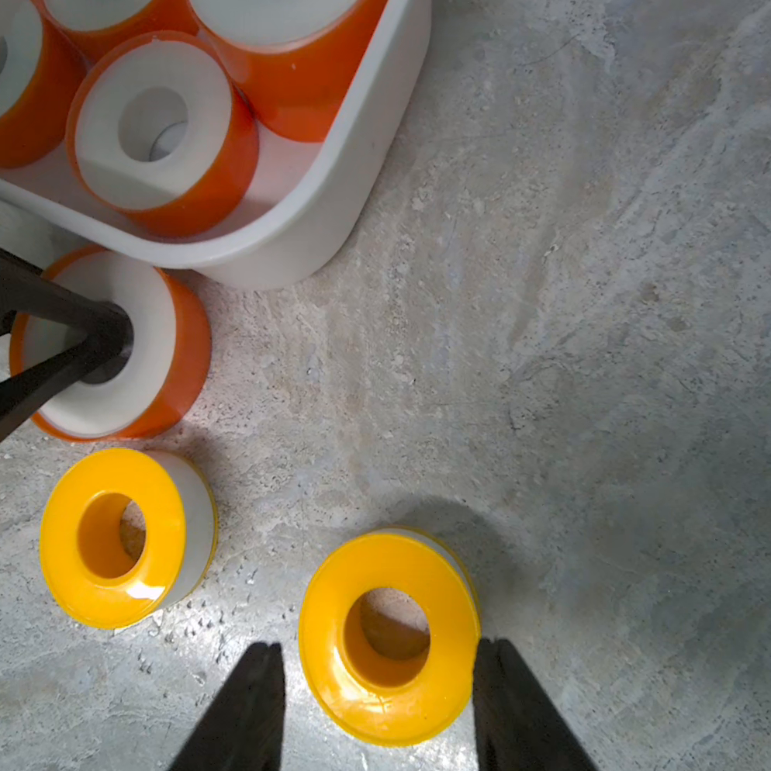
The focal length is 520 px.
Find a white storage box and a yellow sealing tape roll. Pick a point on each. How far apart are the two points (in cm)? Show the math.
White storage box: at (292, 219), depth ≈ 14.4 cm
Yellow sealing tape roll: at (395, 701), depth ≈ 15.7 cm
Offset across the image ≈ 13.5 cm
Depth offset = 15.7 - 14.4 = 1.3 cm
Distance = √(offset across the image² + depth offset²) = √(13.5² + 1.3²) = 13.6 cm
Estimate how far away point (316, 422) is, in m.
0.20
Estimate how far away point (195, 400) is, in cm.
21.0
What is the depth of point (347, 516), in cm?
19.2
